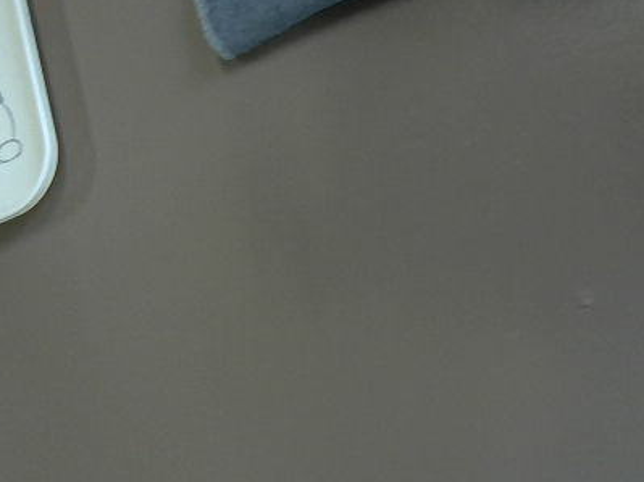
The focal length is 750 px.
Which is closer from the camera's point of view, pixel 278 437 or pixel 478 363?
pixel 478 363

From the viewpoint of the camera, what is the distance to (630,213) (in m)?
0.300

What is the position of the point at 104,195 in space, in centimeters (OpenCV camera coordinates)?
(-11.5, -2.4, 40.9)

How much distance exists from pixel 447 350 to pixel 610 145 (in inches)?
4.43

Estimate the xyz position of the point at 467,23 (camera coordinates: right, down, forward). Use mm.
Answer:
(66, -100, 336)

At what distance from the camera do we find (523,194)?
318 millimetres

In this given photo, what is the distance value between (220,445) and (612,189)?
218 mm

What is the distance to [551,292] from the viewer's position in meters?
0.310

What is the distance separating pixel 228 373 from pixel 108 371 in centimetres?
7.0

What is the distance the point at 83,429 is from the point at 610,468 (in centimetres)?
26.2

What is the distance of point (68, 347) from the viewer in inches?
16.08

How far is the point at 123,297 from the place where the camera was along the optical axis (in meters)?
0.398

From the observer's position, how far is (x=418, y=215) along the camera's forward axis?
0.337 meters

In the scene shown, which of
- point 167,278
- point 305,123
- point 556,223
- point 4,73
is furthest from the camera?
point 4,73

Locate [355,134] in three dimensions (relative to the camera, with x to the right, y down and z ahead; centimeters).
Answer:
(1.6, -5.1, 35.3)

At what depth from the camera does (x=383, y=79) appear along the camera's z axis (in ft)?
1.149

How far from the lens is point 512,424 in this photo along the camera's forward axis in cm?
31.1

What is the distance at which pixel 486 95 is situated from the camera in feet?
1.079

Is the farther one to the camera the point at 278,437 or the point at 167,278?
the point at 167,278

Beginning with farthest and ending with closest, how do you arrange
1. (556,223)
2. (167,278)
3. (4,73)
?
1. (4,73)
2. (167,278)
3. (556,223)

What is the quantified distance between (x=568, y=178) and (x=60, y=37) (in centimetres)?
29.3

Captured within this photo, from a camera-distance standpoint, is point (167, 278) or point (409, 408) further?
point (167, 278)

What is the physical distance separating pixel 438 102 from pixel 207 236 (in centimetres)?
13.3
